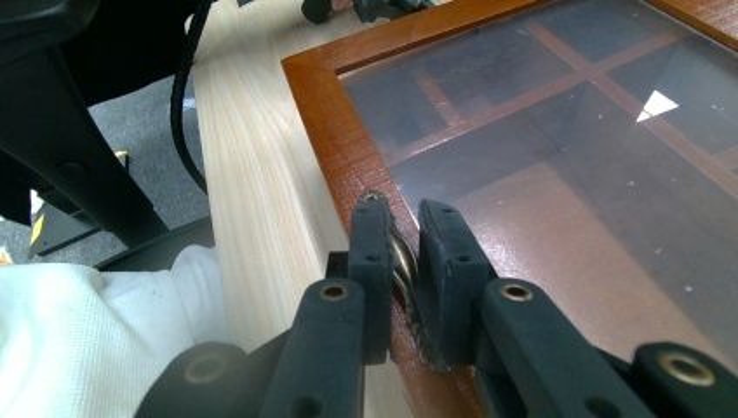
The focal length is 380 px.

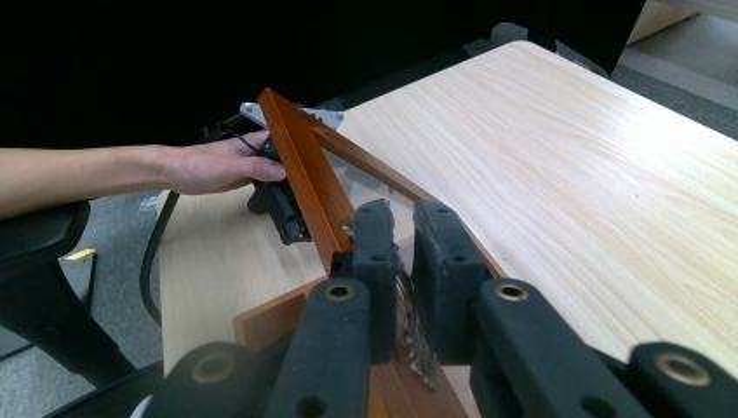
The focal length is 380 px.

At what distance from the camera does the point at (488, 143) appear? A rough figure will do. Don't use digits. Four hundred fifty-five millimetres.
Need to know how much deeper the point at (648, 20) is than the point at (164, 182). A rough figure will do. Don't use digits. One thousand two hundred fifty millimetres.
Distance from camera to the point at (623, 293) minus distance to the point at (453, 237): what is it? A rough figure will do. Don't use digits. Two hundred nineteen millimetres.
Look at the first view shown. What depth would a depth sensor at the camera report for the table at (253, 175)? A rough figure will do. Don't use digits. Two hundred fifty-eight millimetres.
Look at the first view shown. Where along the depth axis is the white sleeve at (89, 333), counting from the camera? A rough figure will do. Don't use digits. Two hundred fifty-three millimetres.
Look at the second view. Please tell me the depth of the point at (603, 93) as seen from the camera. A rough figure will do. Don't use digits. Four hundred seventy-four millimetres.
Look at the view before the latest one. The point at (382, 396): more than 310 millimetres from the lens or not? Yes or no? No.
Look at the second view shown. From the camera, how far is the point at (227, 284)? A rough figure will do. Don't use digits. Three hundred eighty-nine millimetres.
